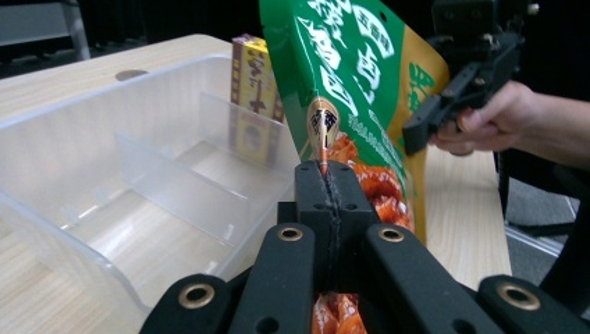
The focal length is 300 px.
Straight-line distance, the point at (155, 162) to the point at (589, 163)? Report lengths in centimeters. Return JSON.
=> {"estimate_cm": 43.9}
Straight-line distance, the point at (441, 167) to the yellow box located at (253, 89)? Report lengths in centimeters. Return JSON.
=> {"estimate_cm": 27.4}
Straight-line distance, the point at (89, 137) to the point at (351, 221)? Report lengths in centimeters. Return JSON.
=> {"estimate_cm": 22.0}
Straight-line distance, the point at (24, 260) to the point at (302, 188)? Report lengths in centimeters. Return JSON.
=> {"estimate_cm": 22.6}
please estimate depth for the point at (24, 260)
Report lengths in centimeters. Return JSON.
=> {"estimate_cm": 20.4}
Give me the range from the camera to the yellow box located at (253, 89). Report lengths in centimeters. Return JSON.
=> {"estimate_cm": 27.8}
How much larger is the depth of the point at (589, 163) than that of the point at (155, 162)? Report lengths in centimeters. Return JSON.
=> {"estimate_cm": 10.2}
